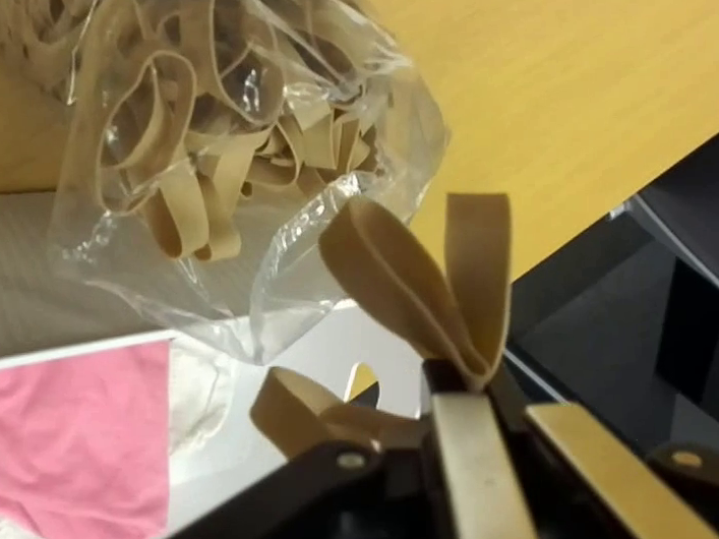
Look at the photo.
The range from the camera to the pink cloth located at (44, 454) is 0.43 meters.
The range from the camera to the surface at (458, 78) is 0.54 meters.
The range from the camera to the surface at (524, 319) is 2.39 meters.
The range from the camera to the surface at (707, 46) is 0.68 meters.
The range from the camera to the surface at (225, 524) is 0.10 meters.
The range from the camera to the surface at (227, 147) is 0.25 meters.
